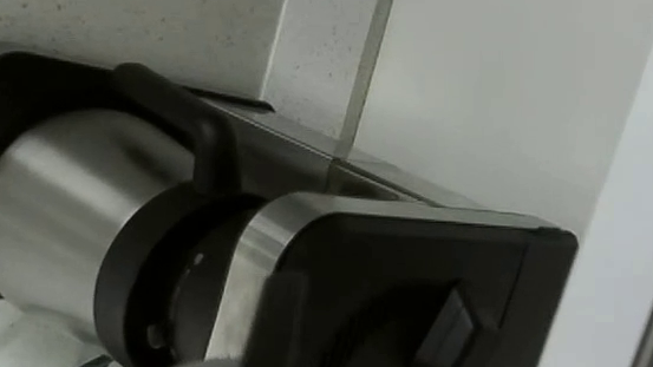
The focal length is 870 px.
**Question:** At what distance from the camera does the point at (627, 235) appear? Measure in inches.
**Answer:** 6.7in

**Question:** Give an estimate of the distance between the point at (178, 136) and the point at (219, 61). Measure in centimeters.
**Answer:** 15.8cm

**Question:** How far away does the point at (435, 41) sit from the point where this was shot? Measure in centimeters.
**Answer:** 67.3cm

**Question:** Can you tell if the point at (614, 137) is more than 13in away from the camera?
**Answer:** Yes

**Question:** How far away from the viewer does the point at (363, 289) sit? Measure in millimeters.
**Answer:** 404mm

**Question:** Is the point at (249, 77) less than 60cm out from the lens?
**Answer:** No

